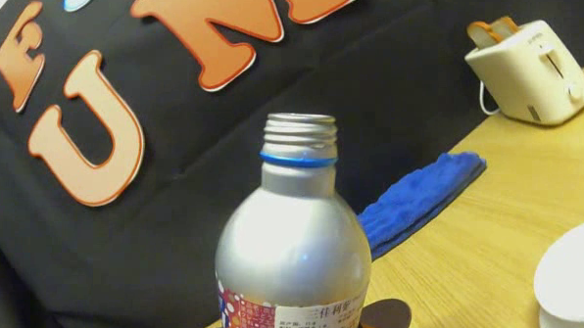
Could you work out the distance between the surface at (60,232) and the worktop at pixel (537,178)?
Approx. 85.8 cm.

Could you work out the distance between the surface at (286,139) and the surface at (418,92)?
Approx. 54.7 cm.

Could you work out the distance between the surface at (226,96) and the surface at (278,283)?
Approx. 48.7 cm.

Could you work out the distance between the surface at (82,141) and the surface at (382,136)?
Approx. 60.0 cm.

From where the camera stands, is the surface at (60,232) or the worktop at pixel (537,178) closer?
The worktop at pixel (537,178).

